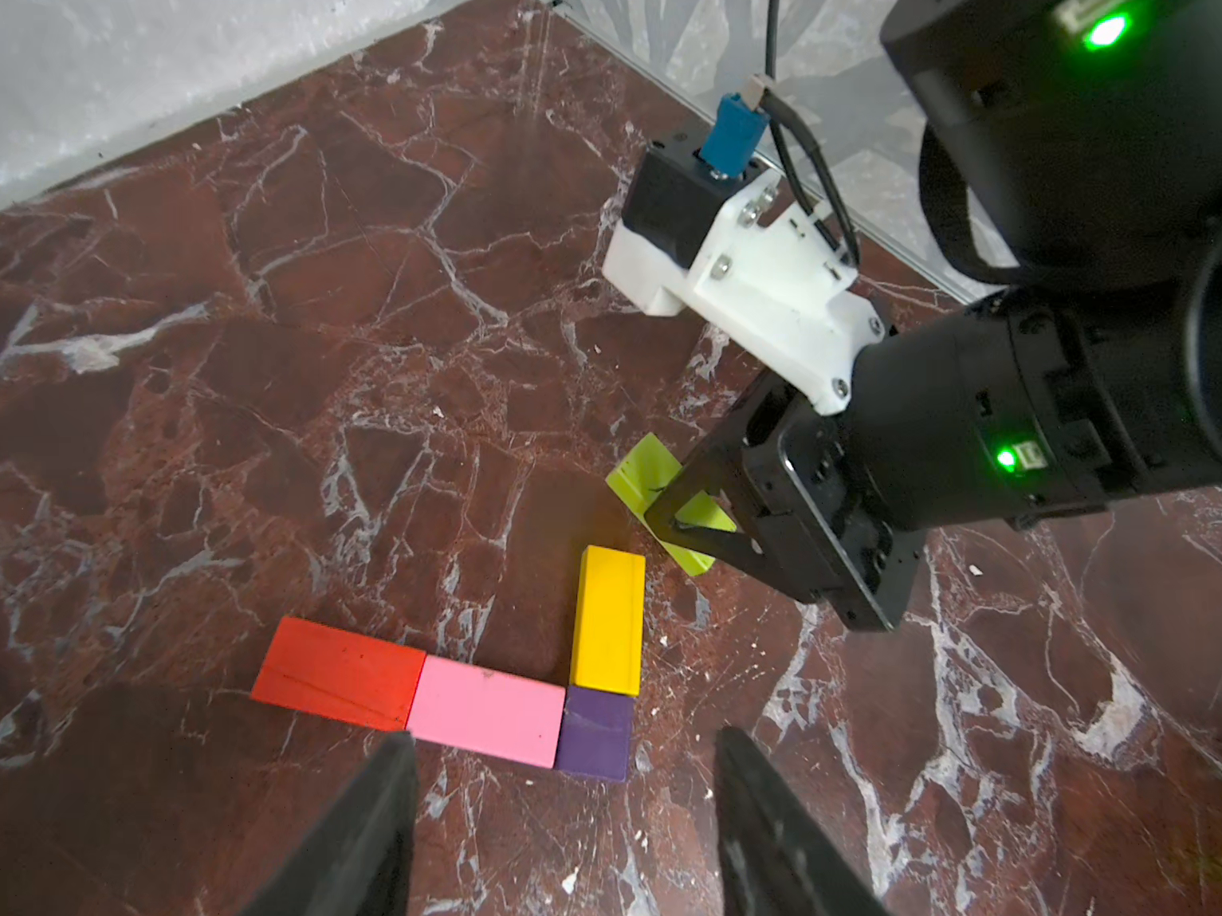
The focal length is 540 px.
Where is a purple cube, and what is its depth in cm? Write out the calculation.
Pixel: (596, 735)
Opposite edges: (560, 728), (631, 741)
Apparent size = √((631 - 560)² + (741 - 728)²) = 72 px
Physical size ≈ 3.0 cm
Depth = focal length × physical size / apparent size = 540 × 3.0 / 72 = 22.5 cm
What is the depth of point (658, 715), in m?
0.245
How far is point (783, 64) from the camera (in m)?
0.476
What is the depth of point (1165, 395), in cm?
11.1
